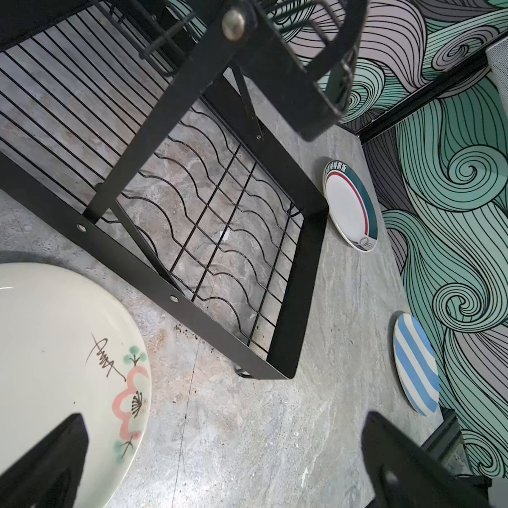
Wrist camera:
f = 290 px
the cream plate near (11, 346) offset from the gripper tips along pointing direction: 4.5 in.
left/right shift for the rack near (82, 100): Left by 6.0 in.
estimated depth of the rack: 12.4 in.
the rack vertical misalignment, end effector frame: Up by 3.7 in.
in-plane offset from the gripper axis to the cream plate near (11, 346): Left by 6.5 in / down by 2.7 in.
